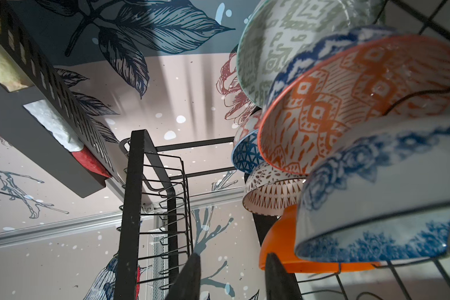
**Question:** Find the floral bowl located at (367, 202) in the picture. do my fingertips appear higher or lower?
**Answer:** Lower

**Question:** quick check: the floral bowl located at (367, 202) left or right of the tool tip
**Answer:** Right

